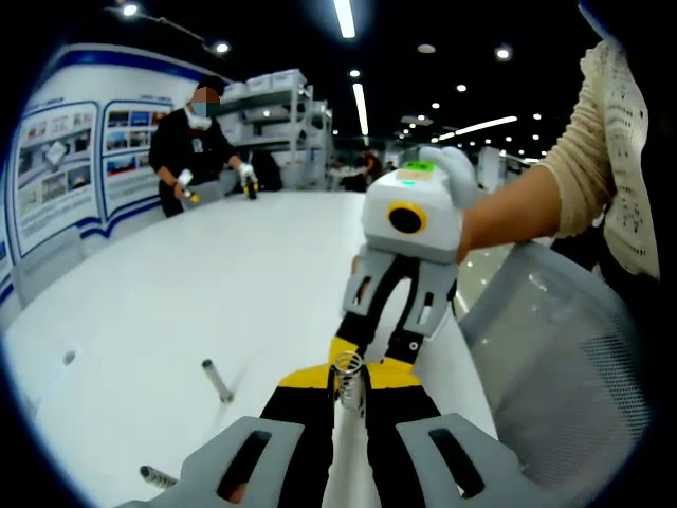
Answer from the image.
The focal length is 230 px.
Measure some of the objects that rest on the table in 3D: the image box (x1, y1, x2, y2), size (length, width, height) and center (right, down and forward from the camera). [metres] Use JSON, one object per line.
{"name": "metal cylinder", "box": [202, 359, 234, 403], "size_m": [0.015, 0.007, 0.056], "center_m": [-0.113, 0.121, 0.163]}

